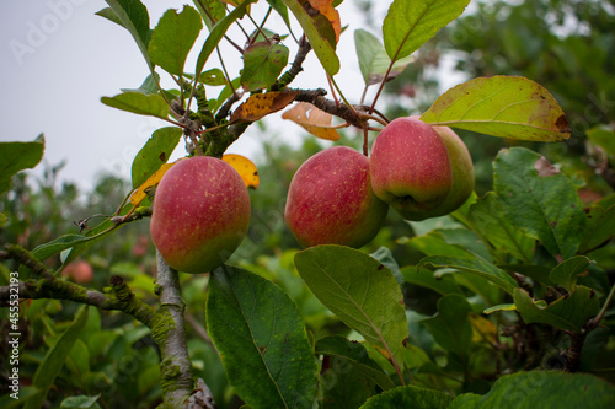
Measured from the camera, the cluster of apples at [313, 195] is 376mm away.
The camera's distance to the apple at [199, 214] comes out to 335mm.
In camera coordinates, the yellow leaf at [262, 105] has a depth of 350mm.
